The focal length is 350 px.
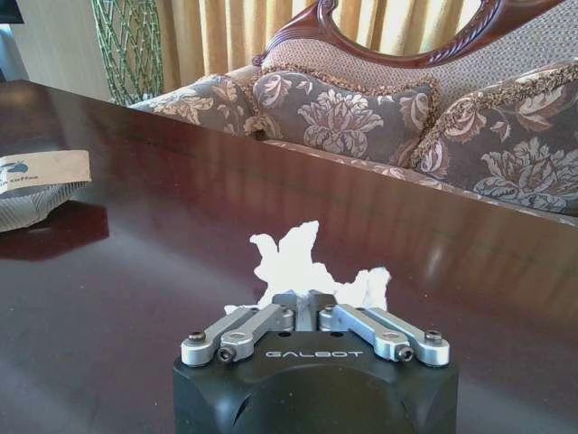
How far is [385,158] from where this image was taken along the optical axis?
1283 mm

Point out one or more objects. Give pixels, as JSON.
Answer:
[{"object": "dark worktop", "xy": [135, 298]}, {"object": "crumpled tissue", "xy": [293, 268]}]

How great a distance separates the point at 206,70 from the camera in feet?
7.95

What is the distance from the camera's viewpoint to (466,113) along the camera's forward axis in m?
1.11

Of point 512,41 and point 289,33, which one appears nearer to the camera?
point 512,41

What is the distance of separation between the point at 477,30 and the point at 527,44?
174mm

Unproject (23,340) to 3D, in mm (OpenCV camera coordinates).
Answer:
(-152, 70, 203)

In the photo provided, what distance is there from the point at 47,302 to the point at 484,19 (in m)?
1.50

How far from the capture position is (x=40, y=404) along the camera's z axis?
174 millimetres

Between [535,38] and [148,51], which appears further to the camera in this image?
[148,51]

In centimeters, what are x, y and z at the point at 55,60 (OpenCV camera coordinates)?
(-149.1, -103.5, 227.0)

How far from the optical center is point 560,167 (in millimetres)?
1010

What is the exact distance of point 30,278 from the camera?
0.24 metres

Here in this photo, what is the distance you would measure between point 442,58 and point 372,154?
45.5 centimetres

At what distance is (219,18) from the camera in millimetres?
2229

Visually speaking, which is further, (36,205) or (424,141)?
(424,141)

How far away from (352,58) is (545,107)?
2.344 feet

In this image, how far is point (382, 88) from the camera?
4.192 feet
